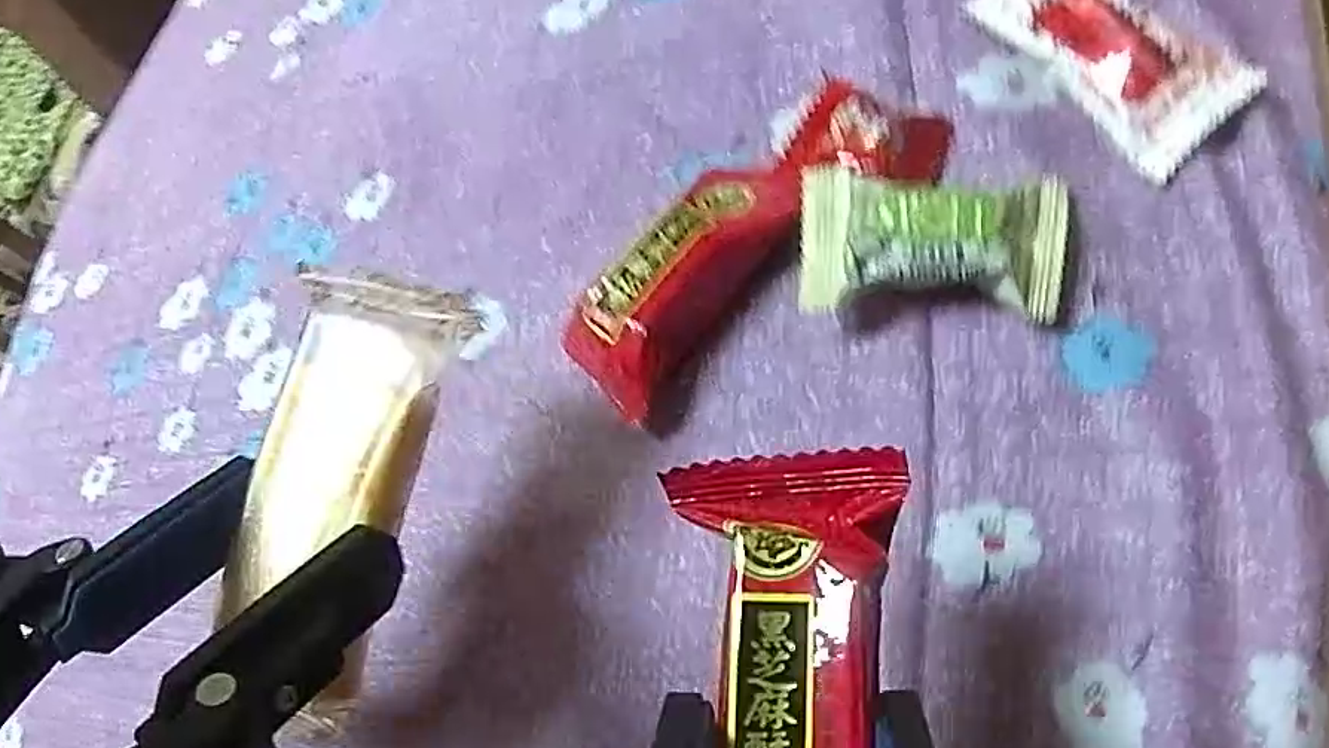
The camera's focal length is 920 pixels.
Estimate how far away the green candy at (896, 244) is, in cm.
19.3
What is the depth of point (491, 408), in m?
0.221
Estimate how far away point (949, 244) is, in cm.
17.6
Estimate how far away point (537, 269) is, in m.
0.233
